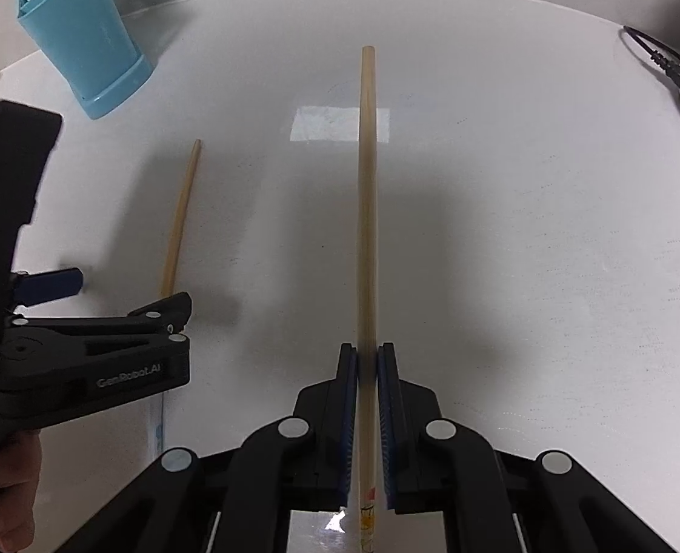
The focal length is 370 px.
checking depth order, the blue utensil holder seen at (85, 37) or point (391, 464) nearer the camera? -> point (391, 464)
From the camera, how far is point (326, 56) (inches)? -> 10.5 in
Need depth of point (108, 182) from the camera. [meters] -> 0.246 m
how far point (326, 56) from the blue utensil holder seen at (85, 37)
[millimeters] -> 206 mm
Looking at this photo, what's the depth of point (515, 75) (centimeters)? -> 25.2 cm
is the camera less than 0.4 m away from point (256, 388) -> yes
